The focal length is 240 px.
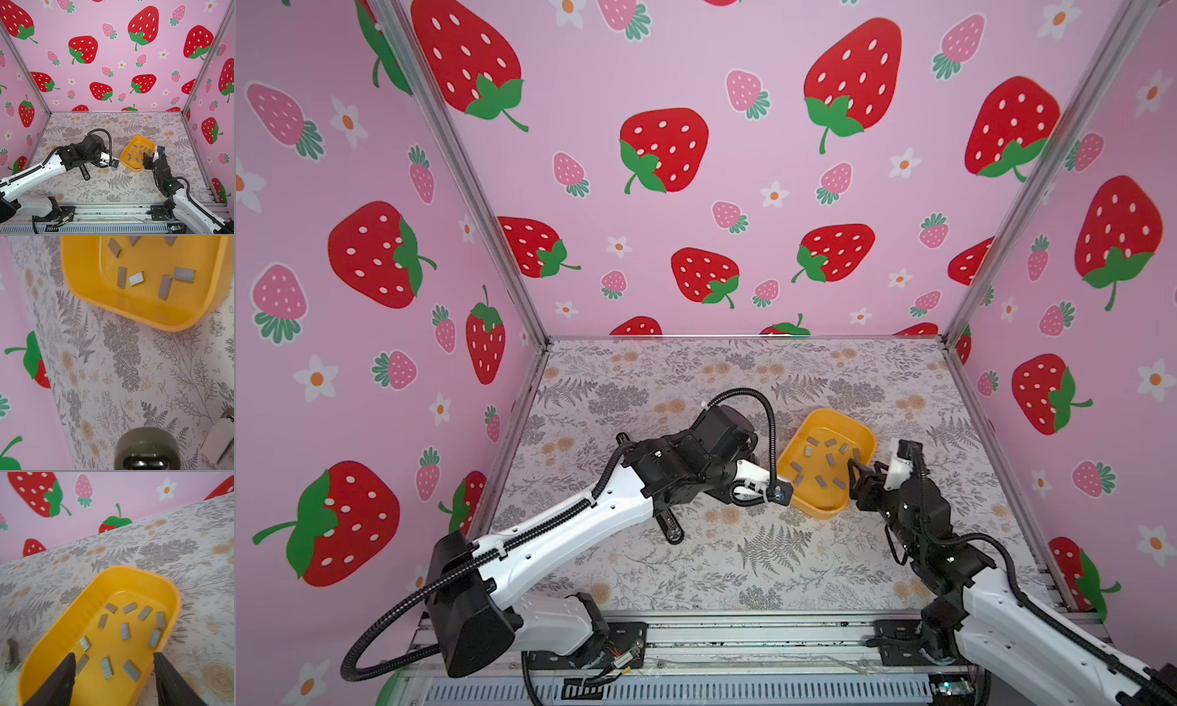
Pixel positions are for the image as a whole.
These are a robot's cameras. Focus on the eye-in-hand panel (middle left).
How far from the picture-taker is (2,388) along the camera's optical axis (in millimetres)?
591

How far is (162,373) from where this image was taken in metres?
0.34

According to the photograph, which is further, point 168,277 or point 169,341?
point 169,341

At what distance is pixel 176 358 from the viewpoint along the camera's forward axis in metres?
0.31

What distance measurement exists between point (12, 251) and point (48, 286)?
18.5 cm

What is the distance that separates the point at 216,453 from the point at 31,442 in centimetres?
47.2

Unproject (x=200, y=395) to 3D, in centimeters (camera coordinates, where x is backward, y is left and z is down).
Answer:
(-29.6, -11.0, 5.3)

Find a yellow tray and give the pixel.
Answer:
(149, 316)

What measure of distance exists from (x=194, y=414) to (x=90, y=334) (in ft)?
0.78

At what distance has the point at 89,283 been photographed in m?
0.36

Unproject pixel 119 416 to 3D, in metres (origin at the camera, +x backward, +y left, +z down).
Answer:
(-0.433, -0.007, 0.108)

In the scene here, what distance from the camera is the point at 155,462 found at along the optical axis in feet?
0.29

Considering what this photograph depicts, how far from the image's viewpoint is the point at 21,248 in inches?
23.52

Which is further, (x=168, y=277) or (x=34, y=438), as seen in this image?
(x=34, y=438)

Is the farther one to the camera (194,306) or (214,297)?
(194,306)

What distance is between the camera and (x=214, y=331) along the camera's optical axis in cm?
26.5

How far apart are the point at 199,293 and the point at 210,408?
0.449 ft

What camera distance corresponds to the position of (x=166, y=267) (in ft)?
0.97
